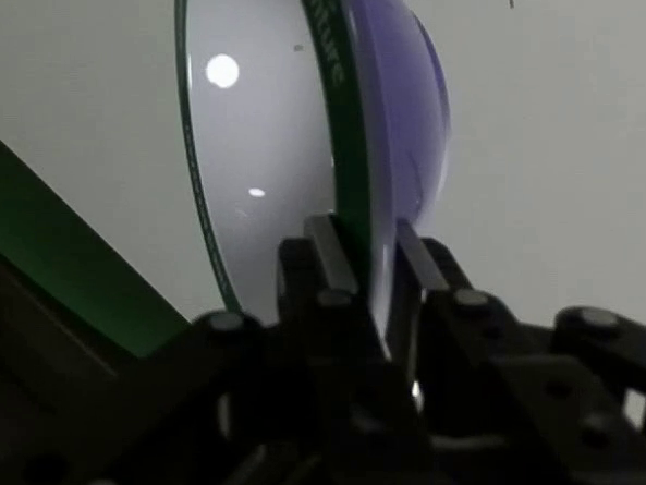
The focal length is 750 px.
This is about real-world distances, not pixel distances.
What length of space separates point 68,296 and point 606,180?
0.555 metres

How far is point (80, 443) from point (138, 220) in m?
0.587

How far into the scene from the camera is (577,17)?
38.6 cm

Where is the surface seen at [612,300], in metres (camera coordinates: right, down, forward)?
(0.176, 0.034, 0.497)

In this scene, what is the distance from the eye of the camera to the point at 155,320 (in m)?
0.785

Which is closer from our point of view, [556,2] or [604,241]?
[556,2]

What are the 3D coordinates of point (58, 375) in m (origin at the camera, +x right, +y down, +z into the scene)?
(-0.709, 0.357, 1.950)

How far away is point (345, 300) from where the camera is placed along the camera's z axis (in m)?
0.128

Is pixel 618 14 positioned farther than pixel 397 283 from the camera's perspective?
Yes

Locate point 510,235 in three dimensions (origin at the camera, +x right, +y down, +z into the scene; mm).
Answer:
(117, -5, 497)

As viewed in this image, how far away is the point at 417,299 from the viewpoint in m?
0.139

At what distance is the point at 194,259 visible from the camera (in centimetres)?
66.3

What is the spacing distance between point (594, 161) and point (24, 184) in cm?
56.4

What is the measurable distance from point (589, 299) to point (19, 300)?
5.128 feet

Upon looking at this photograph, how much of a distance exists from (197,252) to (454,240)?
240mm

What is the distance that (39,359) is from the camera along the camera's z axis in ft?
6.374

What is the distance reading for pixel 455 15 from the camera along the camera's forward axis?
0.410 meters

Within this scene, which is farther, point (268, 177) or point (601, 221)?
point (601, 221)

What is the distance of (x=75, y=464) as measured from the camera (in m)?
0.090

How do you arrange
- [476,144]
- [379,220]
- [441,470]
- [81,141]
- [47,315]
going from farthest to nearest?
[47,315] > [81,141] > [476,144] > [379,220] > [441,470]

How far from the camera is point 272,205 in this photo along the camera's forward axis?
0.257 meters

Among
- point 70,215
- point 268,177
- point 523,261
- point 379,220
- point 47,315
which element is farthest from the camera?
point 47,315

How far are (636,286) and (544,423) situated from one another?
420 mm
